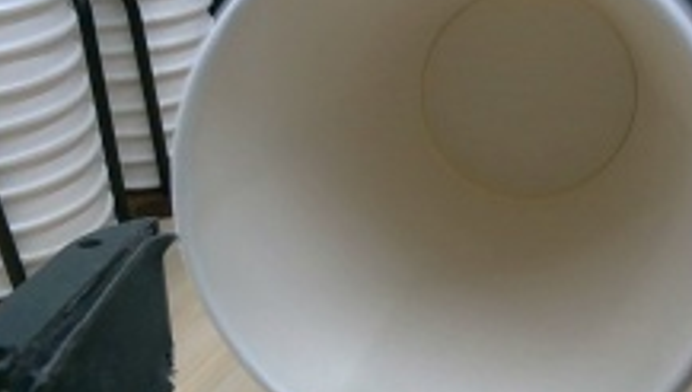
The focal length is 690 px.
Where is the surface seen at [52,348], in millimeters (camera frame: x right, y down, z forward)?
(-29, 15, 70)

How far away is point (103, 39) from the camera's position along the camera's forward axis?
323 millimetres

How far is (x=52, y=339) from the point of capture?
0.233ft

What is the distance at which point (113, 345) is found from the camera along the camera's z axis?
3.17 inches

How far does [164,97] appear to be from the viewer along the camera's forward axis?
35.0 centimetres

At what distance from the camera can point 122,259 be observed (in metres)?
0.086

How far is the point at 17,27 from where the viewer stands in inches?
10.11

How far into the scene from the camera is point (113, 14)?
319 millimetres

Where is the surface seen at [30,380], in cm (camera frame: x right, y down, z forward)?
(-3.0, 1.7, 6.7)

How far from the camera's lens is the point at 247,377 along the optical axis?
0.877ft
